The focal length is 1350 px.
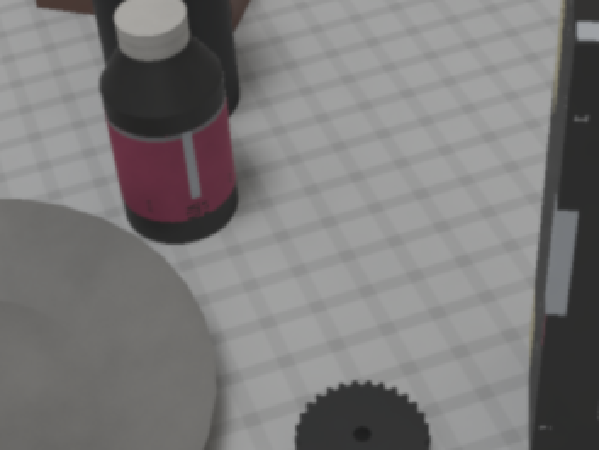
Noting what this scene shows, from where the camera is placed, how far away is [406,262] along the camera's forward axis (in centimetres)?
60.3

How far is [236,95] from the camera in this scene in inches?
26.79

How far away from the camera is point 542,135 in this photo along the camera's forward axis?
2.153ft

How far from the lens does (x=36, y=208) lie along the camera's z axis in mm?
615

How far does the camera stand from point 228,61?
65.8 centimetres

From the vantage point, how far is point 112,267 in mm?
591

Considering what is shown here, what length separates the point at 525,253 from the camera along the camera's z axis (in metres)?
0.603
